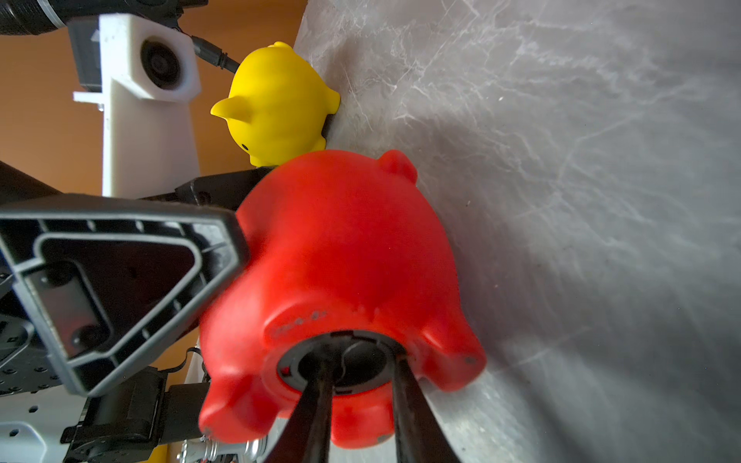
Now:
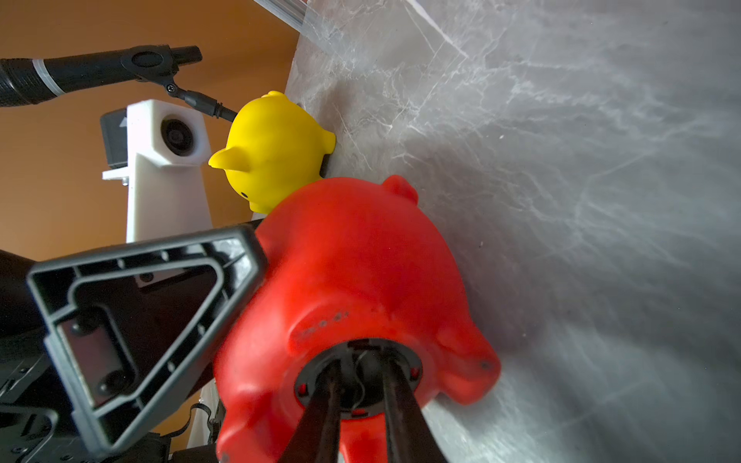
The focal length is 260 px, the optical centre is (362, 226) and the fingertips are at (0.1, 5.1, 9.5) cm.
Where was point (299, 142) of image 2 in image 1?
[303, 99]
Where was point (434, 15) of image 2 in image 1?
out of view
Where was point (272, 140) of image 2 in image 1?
[276, 94]
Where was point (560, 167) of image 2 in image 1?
[551, 129]
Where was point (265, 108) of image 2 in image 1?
[270, 60]
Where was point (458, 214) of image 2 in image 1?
[450, 174]
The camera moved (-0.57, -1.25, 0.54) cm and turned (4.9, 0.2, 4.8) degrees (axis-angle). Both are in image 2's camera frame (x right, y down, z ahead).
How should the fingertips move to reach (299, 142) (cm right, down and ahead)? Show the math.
Same point in image 1: (303, 99)
Lens distortion: small, but non-square pixels can throw off triangulation
Depth by eye ≈ 26.2 cm
Right of the camera ≈ -6.3 cm
Down from the camera ≈ -7.8 cm
From the fingertips = (right, down, depth) - fingertips = (-6.3, -7.8, 26.2) - (0.1, 5.1, 9.5) = (-6.4, -12.9, 16.7) cm
Between the fingers? no
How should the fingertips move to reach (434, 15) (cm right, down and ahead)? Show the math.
Same point in image 1: out of view, so can't triangulate
Depth by eye ≈ 20.0 cm
Right of the camera ≈ 5.6 cm
Down from the camera ≈ -15.1 cm
From the fingertips = (right, down, depth) - fingertips = (5.6, -15.1, 20.0) - (0.1, 5.1, 9.5) = (5.5, -20.2, 10.5) cm
Between the fingers? no
